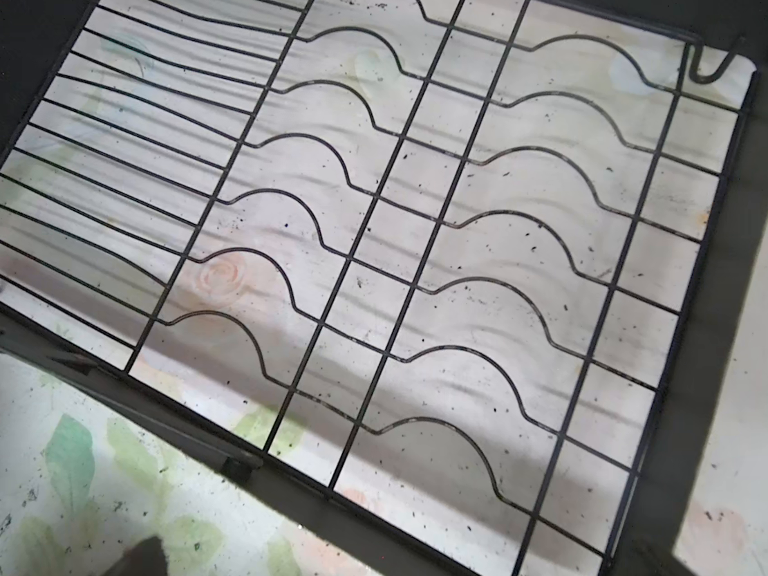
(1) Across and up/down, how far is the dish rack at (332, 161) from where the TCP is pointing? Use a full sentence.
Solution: You point straight at the dish rack after moving 3.2cm to the left and 3.5cm up.
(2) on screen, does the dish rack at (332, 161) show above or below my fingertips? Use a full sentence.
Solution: In the 2D image, the dish rack at (332, 161) is above the fingertips.
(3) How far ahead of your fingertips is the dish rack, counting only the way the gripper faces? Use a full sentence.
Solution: The approach depth from the fingertips to the dish rack is about 20.5cm.
